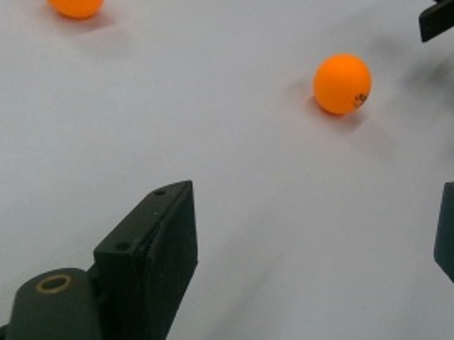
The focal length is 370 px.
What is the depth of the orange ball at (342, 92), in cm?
24.7
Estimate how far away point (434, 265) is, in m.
0.206
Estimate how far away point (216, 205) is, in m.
0.190
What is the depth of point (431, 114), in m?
0.304
